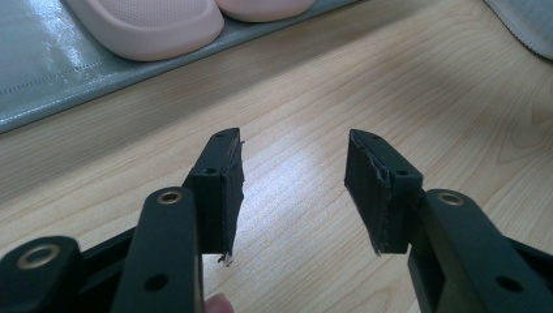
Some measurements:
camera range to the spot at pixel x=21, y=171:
15.3 cm
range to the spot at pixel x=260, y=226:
15.8 cm
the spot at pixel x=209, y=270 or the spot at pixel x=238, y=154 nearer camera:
the spot at pixel x=238, y=154
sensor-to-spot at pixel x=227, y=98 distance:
20.3 cm
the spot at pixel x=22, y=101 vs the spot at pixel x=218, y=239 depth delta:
8.7 cm
